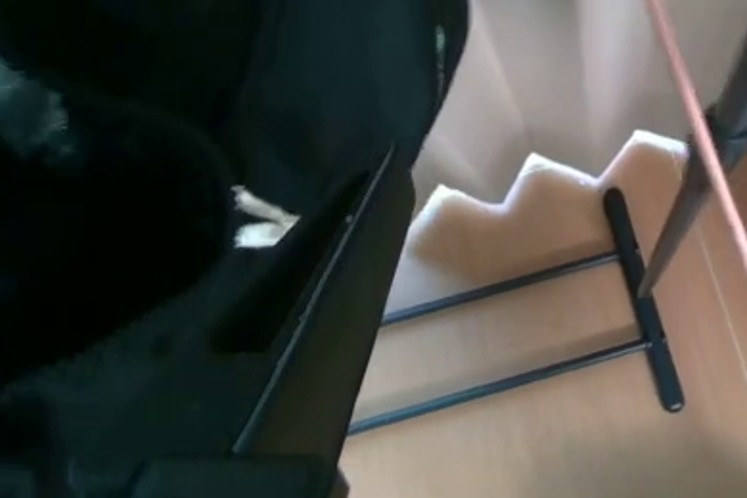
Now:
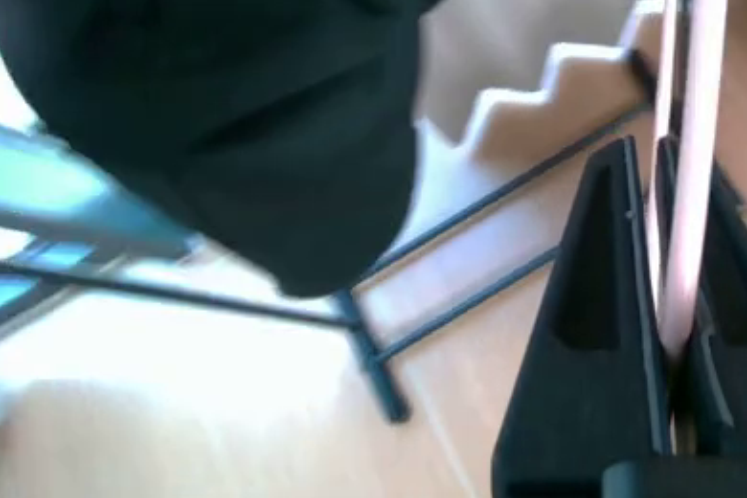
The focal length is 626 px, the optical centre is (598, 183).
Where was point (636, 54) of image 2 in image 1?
[611, 193]
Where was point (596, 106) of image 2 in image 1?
[555, 239]
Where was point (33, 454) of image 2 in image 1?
out of view
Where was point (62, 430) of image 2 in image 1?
out of view
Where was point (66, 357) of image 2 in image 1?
out of view
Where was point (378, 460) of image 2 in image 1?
out of view
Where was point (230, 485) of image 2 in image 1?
out of view
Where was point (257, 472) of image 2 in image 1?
out of view
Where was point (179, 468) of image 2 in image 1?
out of view
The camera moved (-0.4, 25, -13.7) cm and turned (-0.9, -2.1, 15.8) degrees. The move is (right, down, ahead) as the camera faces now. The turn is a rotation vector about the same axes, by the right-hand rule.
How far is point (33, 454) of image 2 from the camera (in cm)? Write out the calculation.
In image 1: out of view, so can't triangulate
Depth ≈ 121.6 cm
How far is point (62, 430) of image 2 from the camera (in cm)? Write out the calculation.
In image 1: out of view, so can't triangulate
Depth ≈ 122.2 cm
